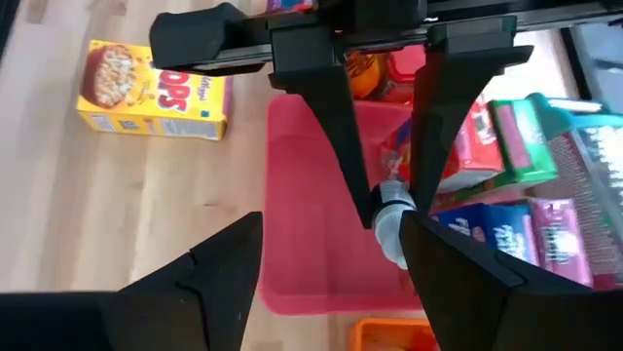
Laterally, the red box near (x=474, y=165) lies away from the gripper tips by one hundred fourteen millimetres to the right.
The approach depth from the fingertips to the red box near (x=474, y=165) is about one hundred thirty millimetres.
